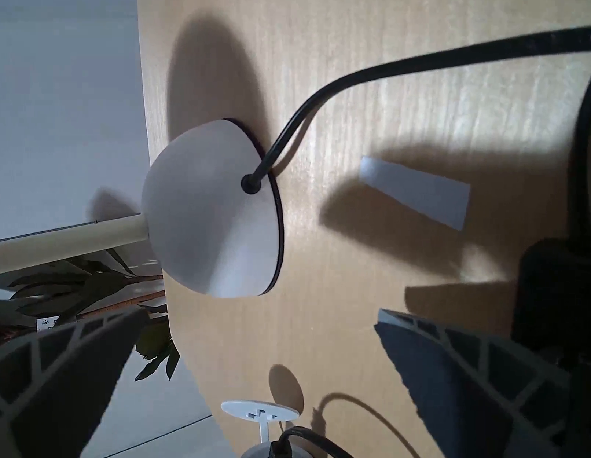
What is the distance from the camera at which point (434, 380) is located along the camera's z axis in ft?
0.28

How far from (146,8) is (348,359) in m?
0.35

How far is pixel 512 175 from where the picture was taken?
9.2cm

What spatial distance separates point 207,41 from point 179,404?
2187 millimetres

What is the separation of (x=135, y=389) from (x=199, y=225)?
1.97 meters

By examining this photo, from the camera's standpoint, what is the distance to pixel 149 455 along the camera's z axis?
1868 millimetres

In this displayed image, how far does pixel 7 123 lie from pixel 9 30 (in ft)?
1.11

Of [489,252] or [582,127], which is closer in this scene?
[582,127]

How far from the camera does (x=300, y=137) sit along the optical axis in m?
0.16

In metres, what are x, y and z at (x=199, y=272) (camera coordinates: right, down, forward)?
(-0.055, 0.025, 0.202)

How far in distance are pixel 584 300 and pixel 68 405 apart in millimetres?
114

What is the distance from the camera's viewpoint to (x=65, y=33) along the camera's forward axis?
45.53 inches

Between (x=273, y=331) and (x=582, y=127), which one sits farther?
(x=273, y=331)

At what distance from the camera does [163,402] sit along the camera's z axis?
6.291 ft

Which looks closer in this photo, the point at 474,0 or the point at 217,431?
the point at 474,0

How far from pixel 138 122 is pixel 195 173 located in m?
1.44

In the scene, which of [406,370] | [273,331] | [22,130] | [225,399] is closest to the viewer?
[406,370]

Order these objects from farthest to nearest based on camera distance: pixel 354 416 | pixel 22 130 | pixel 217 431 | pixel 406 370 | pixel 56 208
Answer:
pixel 217 431 > pixel 56 208 > pixel 22 130 > pixel 354 416 > pixel 406 370

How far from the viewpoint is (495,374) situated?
0.260 ft

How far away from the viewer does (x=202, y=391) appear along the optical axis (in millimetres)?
447

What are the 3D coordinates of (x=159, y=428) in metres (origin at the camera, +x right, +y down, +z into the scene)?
(-0.781, 1.168, 1.953)

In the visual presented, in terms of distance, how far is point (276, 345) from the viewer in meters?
0.23

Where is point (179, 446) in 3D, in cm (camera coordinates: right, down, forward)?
(-66.9, 128.1, 196.4)
